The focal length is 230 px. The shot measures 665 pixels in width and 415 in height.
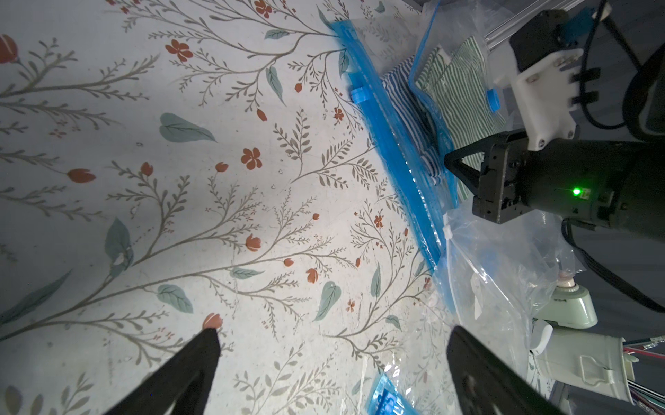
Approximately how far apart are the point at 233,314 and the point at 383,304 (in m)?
0.146

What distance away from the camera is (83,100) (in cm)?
12.8

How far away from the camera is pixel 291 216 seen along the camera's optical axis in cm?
19.2

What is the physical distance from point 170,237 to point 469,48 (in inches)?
19.93

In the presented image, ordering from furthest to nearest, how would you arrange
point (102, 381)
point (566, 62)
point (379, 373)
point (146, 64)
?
1. point (379, 373)
2. point (566, 62)
3. point (146, 64)
4. point (102, 381)

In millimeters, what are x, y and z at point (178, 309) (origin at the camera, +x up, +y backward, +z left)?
(-57, -138, 91)

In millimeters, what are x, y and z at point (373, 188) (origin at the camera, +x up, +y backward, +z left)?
(19, -255, -45)

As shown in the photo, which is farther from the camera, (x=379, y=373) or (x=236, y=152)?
(x=379, y=373)

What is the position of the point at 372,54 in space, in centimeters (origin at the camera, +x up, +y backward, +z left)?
(17.8, -29.0, -5.0)

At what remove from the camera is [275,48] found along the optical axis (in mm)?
207

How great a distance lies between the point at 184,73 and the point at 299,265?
153 millimetres

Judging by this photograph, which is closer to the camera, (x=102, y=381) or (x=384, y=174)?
(x=102, y=381)

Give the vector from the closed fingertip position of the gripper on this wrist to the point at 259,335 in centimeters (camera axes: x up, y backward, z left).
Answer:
(-3.4, -6.8, 5.1)

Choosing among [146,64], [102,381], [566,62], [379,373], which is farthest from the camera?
[379,373]

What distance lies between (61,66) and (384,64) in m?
0.296

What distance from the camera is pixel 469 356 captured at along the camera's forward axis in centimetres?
8.1

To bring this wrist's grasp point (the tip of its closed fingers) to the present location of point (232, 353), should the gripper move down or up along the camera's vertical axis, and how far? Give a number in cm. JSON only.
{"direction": "down", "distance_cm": 3.9}

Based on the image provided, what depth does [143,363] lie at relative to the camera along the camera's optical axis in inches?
4.95

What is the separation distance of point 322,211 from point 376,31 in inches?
9.65

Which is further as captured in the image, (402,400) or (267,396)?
(402,400)

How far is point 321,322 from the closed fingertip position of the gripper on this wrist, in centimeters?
10.6

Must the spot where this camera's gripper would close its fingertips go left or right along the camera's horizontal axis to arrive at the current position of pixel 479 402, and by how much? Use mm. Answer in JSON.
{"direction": "right", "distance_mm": 50}

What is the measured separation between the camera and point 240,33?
0.622 feet

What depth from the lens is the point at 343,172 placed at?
23.3cm

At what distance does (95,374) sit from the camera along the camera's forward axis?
0.115 meters

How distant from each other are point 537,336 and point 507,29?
597 mm

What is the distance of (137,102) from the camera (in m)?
0.142
